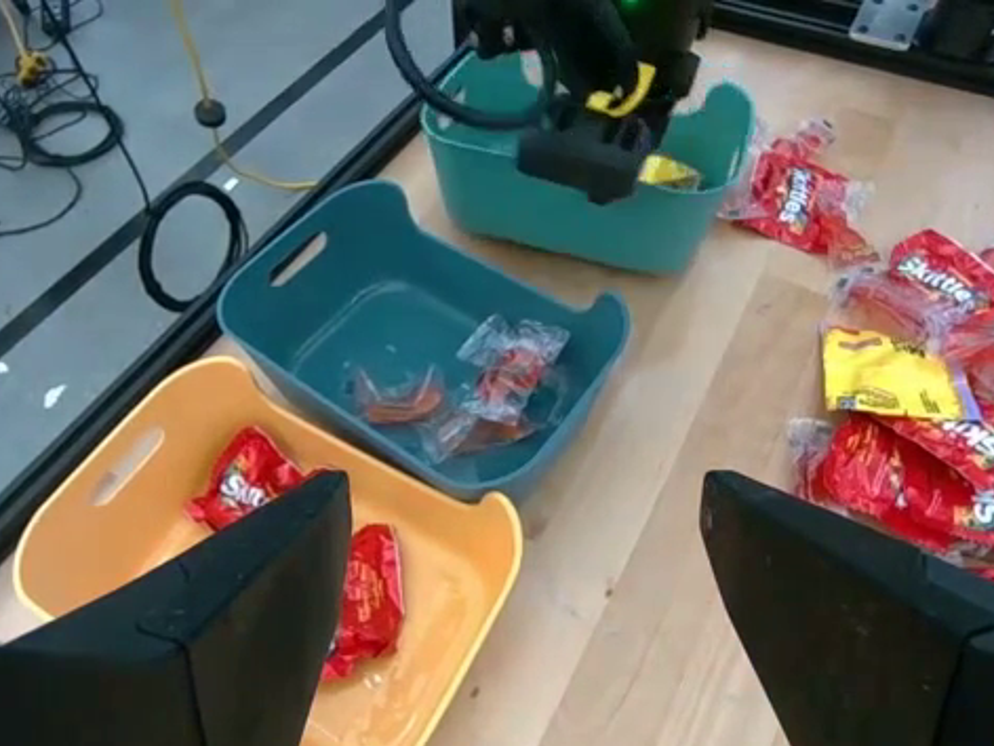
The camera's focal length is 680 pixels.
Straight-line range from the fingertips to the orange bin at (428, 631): 26 centimeters.
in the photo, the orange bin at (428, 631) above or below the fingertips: Below.
